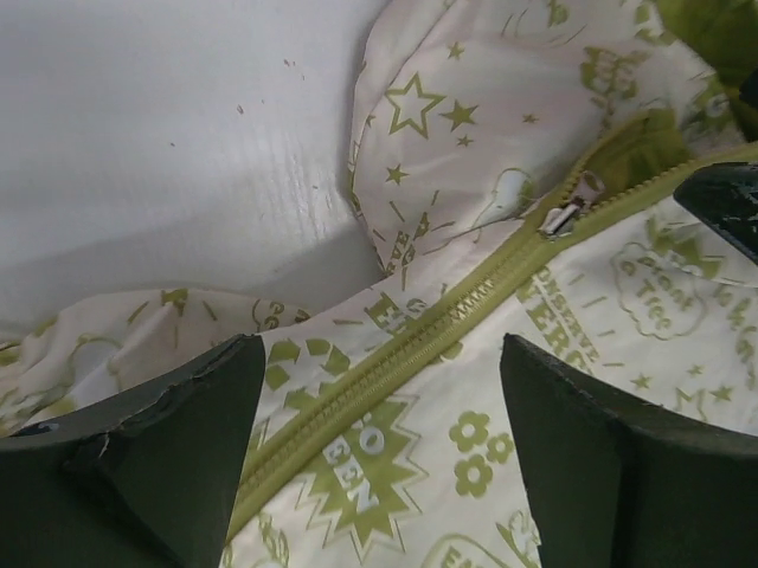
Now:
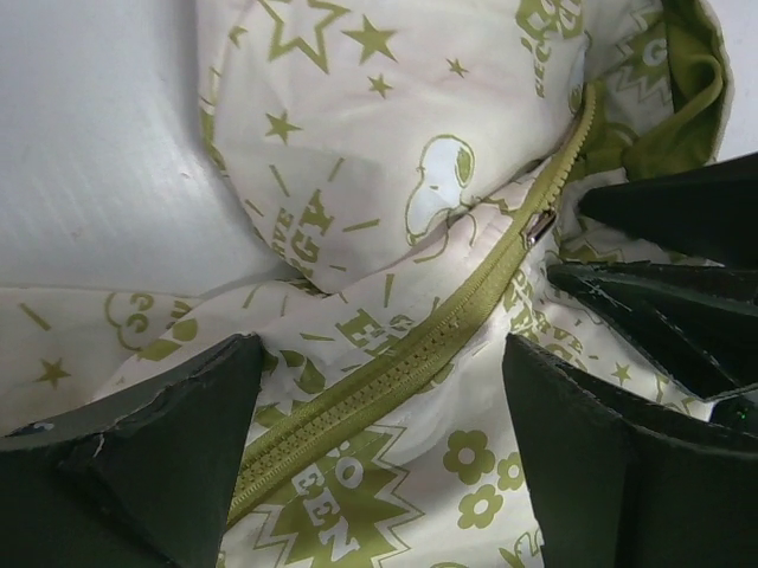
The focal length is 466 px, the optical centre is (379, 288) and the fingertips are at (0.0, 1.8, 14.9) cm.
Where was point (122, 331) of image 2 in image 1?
[260, 327]
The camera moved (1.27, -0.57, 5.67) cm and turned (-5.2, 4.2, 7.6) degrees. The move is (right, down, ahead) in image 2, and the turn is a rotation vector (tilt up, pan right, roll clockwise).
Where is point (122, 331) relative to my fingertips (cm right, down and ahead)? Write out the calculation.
Same point in image 1: (260, 327)
Lens distortion: small
Without the rotation = (260, 327) rotated by (5.2, -4.2, -7.6) degrees = (227, 303)
Disparity in x = 227 - 122 = 105 px
Pixels from centre = 227 - 379 = -152 px
Depth = (focal length · move right - pixels from centre · move ahead) / disparity = (466 · 1.27 - (-152) · 5.67) / 105 = (591.82 - (-861.84)) / 105 = 1453.66 / 105 = 13.8 cm
Right of the camera = (x - centre x) · depth / focal length = (122 - 379) · 13.8 / 466 = -7.6 cm
Down from the camera = (y - centre y) · depth / focal length = (331 - 288) · 13.8 / 466 = 1.3 cm
From the fingertips = (right, down, depth) - fingertips = (-7.6, 1.3, 13.8) - (0.0, 1.8, 14.9) = (-7.6, -0.5, -1.1) cm
Between the fingers? no
